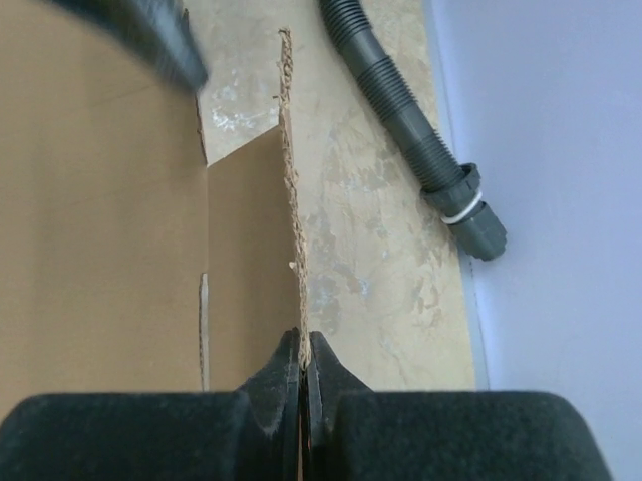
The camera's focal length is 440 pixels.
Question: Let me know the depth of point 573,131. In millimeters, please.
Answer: approximately 454 millimeters

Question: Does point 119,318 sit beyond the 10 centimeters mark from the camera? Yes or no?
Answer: yes

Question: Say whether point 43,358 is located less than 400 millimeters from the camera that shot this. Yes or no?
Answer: yes

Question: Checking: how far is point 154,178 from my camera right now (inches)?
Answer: approximately 11.2 inches

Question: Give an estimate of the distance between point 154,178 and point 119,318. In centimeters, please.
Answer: approximately 9.2 centimeters

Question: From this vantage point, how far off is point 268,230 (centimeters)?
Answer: approximately 21.1 centimeters

